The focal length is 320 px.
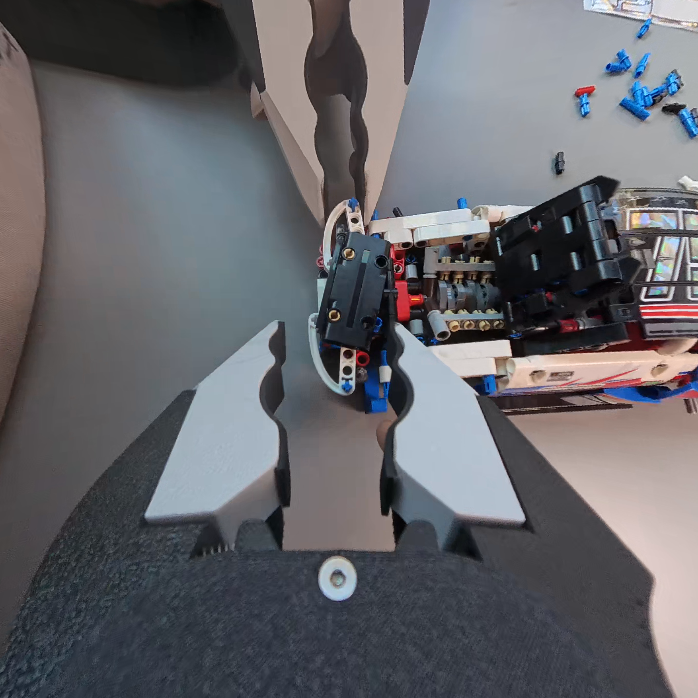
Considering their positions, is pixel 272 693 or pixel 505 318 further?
pixel 505 318

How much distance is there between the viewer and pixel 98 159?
20.5 centimetres

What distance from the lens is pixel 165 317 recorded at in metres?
0.185

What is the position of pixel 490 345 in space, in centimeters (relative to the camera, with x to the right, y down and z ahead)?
(6.7, -0.1, 15.5)

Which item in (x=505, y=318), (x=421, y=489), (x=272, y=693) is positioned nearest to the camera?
(x=272, y=693)

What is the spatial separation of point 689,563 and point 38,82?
0.503m

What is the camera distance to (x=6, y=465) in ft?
0.516

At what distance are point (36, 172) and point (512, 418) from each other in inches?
12.66

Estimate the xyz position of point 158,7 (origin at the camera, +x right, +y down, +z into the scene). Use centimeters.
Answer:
(-12.8, -22.9, 21.6)

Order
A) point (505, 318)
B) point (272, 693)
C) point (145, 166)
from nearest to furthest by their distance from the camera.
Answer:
1. point (272, 693)
2. point (505, 318)
3. point (145, 166)

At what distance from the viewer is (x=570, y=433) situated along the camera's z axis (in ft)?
0.640

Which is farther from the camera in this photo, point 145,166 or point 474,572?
point 145,166

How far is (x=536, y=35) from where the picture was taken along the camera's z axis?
10.80 inches

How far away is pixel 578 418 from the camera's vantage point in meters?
0.198

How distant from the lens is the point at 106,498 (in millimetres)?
62

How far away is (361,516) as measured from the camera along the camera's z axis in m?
0.171

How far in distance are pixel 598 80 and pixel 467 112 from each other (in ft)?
0.395

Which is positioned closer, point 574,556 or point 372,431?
point 574,556

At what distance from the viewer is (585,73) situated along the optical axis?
0.270 m

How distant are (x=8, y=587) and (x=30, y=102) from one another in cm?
27.5

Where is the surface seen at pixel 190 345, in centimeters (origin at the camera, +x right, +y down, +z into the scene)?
(-9.2, -0.2, 18.3)

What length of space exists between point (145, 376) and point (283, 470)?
0.473ft

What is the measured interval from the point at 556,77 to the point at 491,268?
21.8 centimetres
